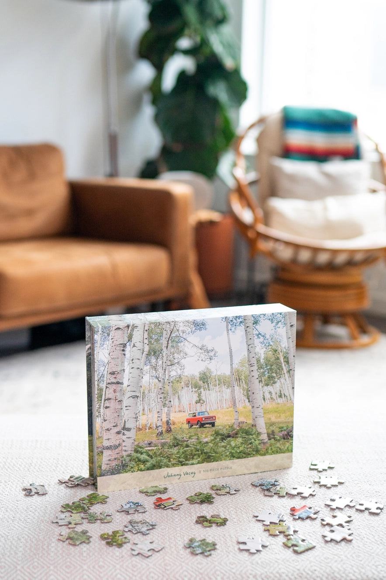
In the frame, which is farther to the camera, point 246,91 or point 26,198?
point 246,91

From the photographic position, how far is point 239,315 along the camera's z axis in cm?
111

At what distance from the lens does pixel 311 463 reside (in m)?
1.21

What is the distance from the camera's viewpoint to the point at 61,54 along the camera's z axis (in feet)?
11.8

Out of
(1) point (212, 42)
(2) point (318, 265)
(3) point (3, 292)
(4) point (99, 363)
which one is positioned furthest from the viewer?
(1) point (212, 42)

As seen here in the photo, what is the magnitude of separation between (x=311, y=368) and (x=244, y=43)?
245 centimetres

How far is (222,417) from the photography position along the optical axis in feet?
3.67

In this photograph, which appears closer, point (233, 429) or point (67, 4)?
point (233, 429)

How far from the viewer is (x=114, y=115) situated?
11.8ft

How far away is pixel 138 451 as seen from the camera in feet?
3.56

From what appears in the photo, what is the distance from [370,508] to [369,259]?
1.95m

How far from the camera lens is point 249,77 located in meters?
4.20

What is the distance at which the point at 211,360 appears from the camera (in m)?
1.11

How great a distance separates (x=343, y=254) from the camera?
2.72 metres

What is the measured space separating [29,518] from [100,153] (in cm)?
312

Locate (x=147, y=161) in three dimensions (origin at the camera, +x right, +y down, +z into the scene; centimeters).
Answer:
(-28, -80, 392)

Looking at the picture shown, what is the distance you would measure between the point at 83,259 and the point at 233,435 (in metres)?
1.61

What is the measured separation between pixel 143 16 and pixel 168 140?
3.05ft

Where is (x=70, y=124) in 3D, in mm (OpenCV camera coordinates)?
(-723, -972, 3699)

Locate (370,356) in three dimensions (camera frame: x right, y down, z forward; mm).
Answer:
(784, 292, 2773)

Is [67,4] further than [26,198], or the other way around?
[67,4]

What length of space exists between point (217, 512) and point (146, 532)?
0.43 feet

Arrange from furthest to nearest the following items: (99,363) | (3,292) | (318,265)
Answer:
(318,265) → (3,292) → (99,363)
